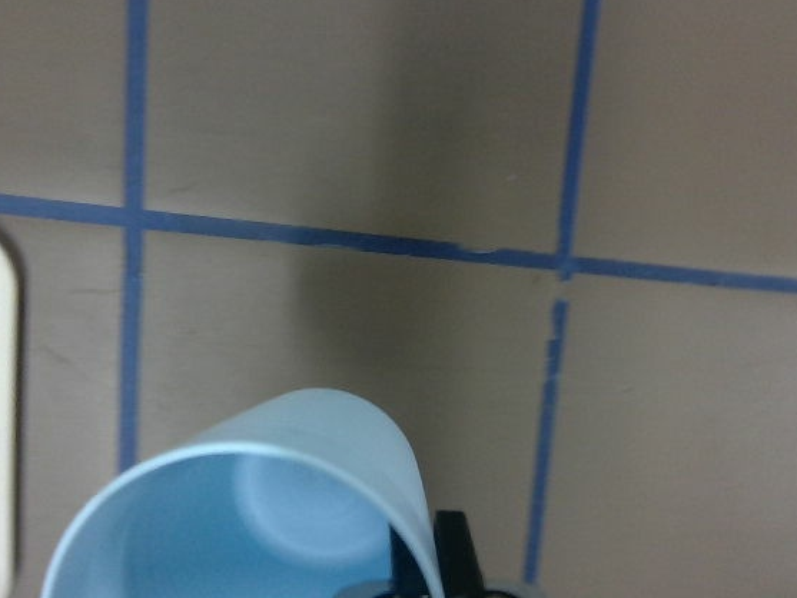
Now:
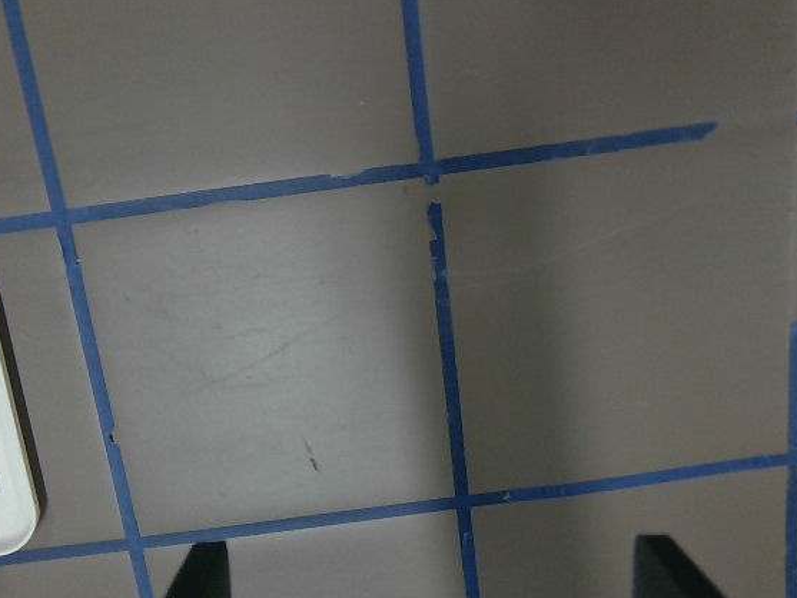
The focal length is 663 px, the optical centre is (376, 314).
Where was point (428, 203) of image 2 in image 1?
[555, 299]
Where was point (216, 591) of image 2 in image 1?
on the gripper
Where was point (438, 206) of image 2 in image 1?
[564, 305]
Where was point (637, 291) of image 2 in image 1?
[731, 434]
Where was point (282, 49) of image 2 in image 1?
[447, 97]
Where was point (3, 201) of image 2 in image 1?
[68, 181]
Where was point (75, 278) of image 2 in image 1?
[131, 294]
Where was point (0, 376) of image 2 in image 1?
out of view
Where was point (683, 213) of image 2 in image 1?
[789, 365]
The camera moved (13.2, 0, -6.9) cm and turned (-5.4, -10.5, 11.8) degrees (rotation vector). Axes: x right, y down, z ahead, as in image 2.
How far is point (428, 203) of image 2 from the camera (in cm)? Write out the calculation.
Match in image 1: (555, 299)
Lens distortion: small
Corrected for the turn = (555, 299) rotated by (5.4, 10.5, -11.8) degrees = (681, 181)
Shift in x = 681 - 428 = 253 px
Pixels from centre = 681 - 376 = 305 px
Depth = (focal length * move right - pixels from centre * move ahead) / shift = (663 * 13.2 - 305 * (-6.9)) / 253 = (8751.6 - (-2104.5)) / 253 = 10856.1 / 253 = 42.9 cm
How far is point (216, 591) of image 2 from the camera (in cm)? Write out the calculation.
Match in image 1: it moves with the camera, so can't triangulate
Estimated depth ~ 13.5 cm
